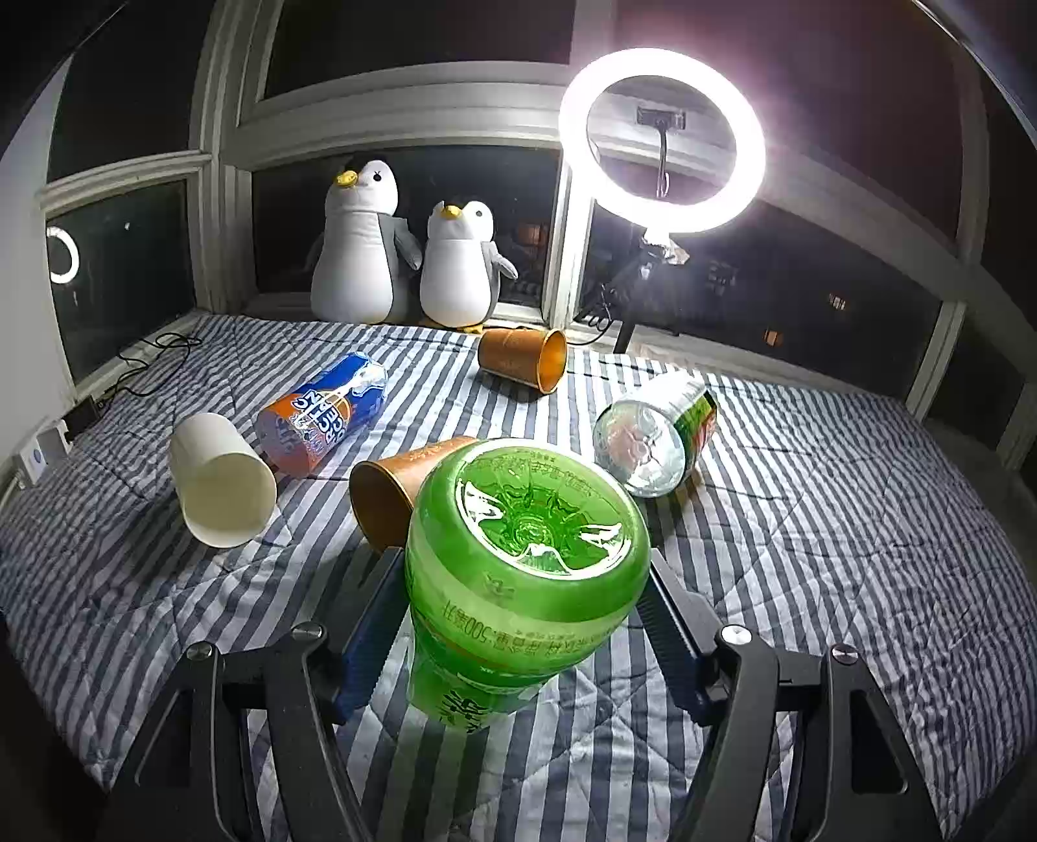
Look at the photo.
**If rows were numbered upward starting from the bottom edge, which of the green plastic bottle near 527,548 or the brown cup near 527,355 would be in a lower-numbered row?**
The green plastic bottle

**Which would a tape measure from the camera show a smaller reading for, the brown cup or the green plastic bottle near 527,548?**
The green plastic bottle

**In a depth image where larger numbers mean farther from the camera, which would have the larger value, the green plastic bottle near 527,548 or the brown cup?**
The brown cup

